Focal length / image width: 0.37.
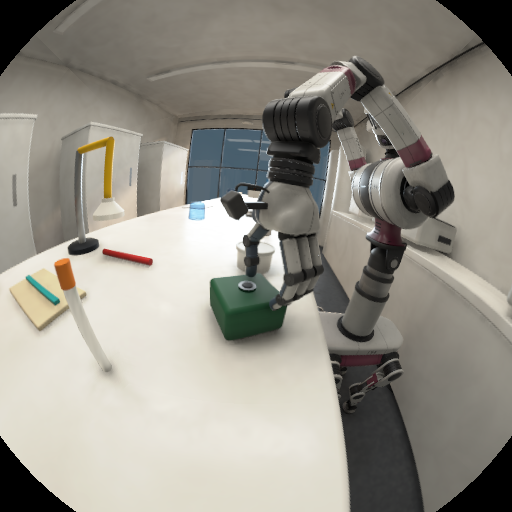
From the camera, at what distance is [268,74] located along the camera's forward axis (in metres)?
1.925

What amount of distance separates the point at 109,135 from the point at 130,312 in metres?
2.413

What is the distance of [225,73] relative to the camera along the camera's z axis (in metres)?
1.937

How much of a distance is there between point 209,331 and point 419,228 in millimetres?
1450

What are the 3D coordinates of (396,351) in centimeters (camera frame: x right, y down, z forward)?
(66.2, 45.0, 63.4)

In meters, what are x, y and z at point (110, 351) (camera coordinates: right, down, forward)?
(-0.204, 0.134, 0.184)

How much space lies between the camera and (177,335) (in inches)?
9.79

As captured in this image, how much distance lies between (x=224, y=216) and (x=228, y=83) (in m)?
2.941

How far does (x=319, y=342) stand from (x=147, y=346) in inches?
10.26

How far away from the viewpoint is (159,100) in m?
2.688

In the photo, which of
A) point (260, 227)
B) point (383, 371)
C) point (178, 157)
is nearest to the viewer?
point (260, 227)

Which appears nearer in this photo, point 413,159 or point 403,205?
point 413,159

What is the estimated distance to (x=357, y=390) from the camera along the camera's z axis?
2.193 ft

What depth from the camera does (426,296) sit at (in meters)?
0.785

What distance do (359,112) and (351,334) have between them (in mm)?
3944

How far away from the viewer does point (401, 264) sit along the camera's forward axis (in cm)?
110.1

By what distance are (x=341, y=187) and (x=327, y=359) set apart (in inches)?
133.08

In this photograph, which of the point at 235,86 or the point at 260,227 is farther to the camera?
the point at 235,86

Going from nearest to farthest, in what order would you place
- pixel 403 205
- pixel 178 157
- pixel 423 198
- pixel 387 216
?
pixel 423 198, pixel 403 205, pixel 387 216, pixel 178 157

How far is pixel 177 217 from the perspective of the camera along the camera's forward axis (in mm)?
1051

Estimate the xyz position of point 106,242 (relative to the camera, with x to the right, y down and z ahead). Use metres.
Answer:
(-0.562, -0.051, 0.552)

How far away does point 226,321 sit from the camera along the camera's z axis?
0.239m

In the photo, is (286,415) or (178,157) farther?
(178,157)
